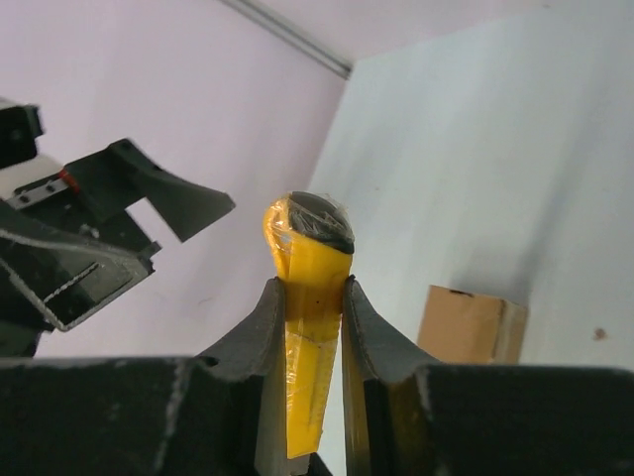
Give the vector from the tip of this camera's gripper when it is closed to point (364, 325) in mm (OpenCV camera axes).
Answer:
(12, 4, -55)

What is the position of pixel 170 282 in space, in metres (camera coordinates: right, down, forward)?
(-0.319, 0.088, 0.817)

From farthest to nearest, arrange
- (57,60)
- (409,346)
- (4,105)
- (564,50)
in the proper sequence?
1. (57,60)
2. (564,50)
3. (4,105)
4. (409,346)

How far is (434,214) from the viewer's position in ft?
1.777

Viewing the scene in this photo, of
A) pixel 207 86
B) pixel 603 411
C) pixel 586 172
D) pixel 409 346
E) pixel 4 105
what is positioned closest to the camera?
pixel 603 411

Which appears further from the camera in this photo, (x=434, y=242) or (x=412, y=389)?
(x=434, y=242)

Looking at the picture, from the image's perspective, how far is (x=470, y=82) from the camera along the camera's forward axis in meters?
0.555

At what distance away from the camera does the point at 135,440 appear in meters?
0.030

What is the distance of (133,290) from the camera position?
0.784 metres

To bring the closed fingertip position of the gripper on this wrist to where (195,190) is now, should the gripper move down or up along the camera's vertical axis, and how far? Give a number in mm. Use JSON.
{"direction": "up", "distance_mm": 57}

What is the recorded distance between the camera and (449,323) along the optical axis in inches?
16.24

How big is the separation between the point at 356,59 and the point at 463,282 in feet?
1.891

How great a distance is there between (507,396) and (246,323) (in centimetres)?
7.4

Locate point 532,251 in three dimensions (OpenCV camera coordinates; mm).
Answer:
(227, 12, 413)

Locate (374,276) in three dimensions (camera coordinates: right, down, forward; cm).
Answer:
(8.4, 5.6, 60.8)

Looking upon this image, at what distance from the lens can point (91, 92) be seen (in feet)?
2.225

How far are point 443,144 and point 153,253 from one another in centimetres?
42.5

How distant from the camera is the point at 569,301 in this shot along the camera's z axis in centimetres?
37.1

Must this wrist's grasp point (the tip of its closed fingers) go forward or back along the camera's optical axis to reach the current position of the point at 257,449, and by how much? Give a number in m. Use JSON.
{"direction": "back", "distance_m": 0.089}

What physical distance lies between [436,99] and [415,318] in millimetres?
340

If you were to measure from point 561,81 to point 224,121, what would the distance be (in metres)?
0.602

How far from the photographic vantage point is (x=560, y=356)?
0.364 meters

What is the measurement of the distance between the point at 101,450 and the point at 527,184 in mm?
488

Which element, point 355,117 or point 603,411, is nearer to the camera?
point 603,411

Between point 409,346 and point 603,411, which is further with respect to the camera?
point 409,346

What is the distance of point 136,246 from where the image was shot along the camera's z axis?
32.8 centimetres

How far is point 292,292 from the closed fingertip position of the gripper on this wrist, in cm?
2.8
